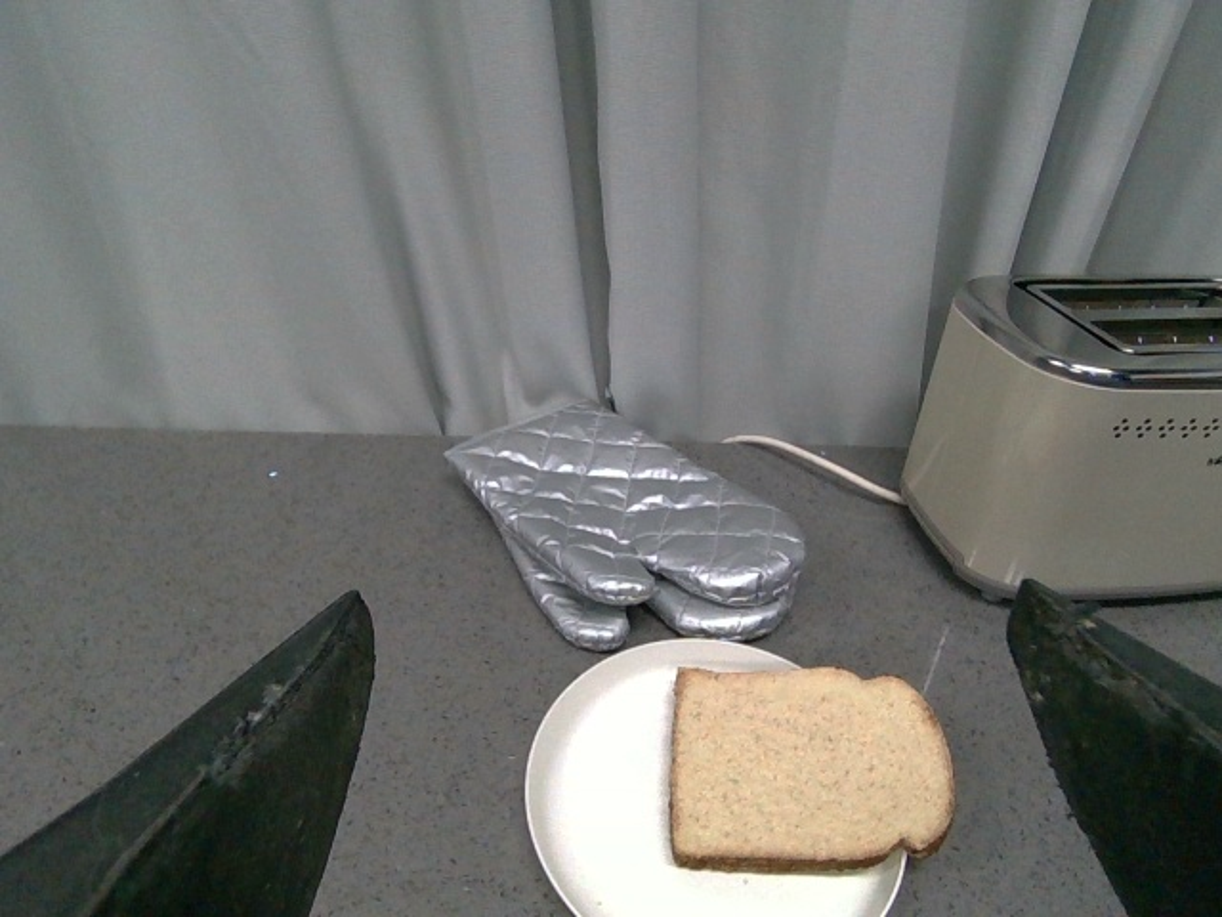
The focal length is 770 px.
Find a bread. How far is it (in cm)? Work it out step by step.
Location: (804, 768)
Opposite edges: (671, 769), (951, 769)
Size in pixels = 951 - 671 = 280 px
Real size ≈ 14.1 cm
Depth = focal length · real size / size in pixels = 770 · 14.1 / 280 = 38.8 cm
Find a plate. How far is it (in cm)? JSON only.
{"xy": [600, 753], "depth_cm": 41.3}
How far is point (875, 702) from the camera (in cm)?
41.2
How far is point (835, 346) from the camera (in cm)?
63.5
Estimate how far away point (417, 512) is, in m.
0.589
